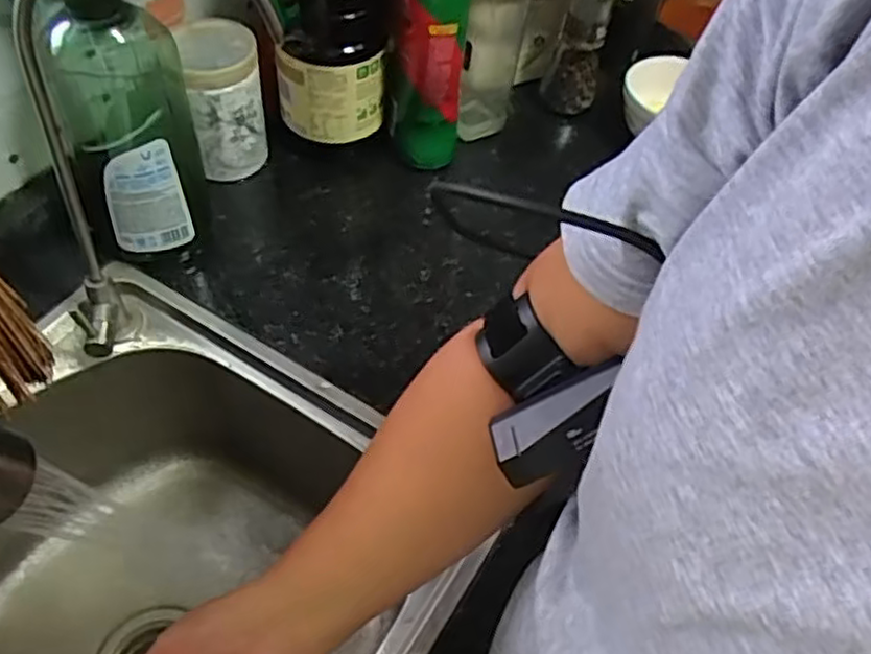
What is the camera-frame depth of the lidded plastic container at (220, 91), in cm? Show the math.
Edge pixels: (209, 17), (246, 179)
True size parallel to the image plane ≈ 15.6 cm
Size in the image = √((246 − 209)² + (179 − 17)²) = 166 px
Focal length ≈ 740 px
Depth = focal length × true size ÷ size in the image = 740 × 15.6 ÷ 166 = 69.5 cm
